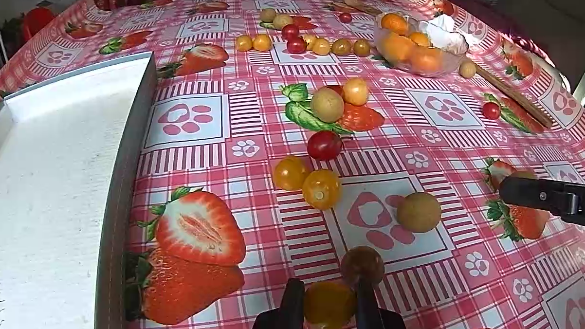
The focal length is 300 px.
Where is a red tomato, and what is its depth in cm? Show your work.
Position in the image: (324, 145)
Opposite edges: (306, 146), (343, 146)
Size in pixels = 343 - 306 = 37 px
Physical size: about 2.5 cm
Distance = focal length * physical size / size in pixels = 300 * 2.5 / 37 = 20.3 cm
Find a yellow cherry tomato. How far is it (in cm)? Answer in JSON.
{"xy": [328, 307], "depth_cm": 10.9}
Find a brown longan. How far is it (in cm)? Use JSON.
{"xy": [362, 265], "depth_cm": 14.3}
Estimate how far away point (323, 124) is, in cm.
23.4
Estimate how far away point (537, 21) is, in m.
0.993
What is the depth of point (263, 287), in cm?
14.7
